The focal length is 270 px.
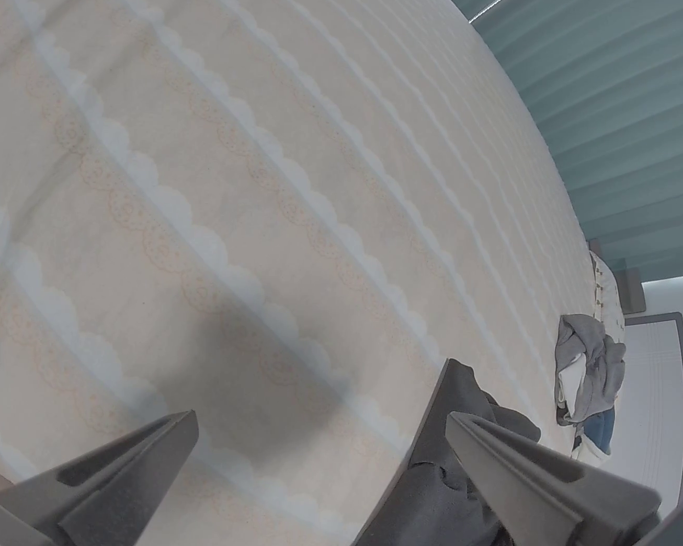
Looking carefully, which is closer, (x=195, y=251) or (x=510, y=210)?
(x=195, y=251)

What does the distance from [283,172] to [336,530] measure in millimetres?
243

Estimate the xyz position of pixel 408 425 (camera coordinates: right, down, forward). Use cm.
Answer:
(5.3, 11.7, 19.0)

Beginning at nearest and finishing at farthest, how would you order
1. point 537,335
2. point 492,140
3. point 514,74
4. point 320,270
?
1. point 320,270
2. point 537,335
3. point 492,140
4. point 514,74

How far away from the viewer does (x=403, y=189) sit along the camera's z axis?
0.238m

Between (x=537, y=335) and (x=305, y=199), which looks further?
(x=537, y=335)

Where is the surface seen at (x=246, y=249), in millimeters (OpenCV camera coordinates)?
(-53, -13, 146)

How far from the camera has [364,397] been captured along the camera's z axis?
0.563ft

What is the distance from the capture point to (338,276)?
17.9cm

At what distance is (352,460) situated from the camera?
15.7 centimetres

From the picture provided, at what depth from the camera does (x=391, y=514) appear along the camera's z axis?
15.1cm

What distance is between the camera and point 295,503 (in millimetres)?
128

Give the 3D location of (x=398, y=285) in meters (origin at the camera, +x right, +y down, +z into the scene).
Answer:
(0.044, 0.009, 0.209)

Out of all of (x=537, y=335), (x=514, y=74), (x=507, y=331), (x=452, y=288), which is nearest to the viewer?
(x=452, y=288)

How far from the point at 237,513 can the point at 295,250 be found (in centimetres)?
15.6

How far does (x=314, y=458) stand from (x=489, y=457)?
115mm

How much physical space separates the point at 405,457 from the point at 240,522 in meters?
0.130

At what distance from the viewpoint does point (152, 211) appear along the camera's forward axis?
119mm

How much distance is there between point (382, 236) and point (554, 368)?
48.3 centimetres

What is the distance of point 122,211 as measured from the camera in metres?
0.109

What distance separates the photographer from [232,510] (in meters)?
0.107

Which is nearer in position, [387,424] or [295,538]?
[295,538]

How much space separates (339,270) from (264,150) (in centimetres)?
9.3
